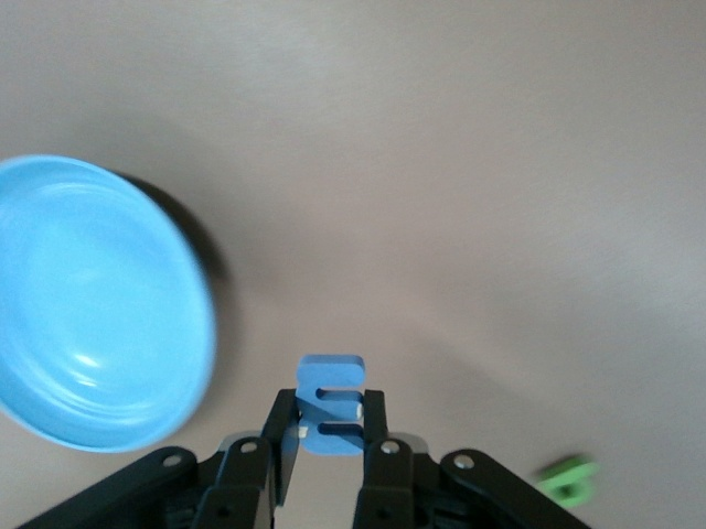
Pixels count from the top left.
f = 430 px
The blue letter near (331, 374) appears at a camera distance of 14.3 centimeters.
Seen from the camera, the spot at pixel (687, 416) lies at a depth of 24.7 centimeters.
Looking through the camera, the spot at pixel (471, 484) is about 10.1 centimeters away.
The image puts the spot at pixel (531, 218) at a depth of 23.8 centimeters.
